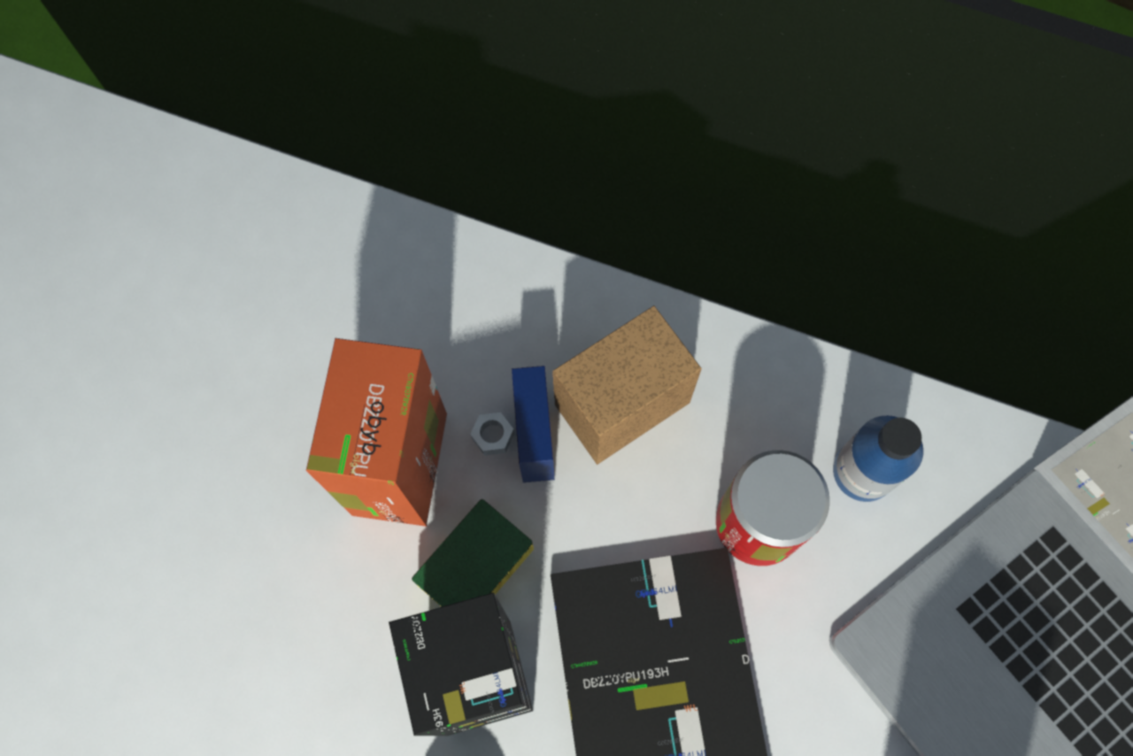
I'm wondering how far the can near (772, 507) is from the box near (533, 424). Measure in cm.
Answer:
20.0 cm
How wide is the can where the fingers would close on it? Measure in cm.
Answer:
7.2 cm
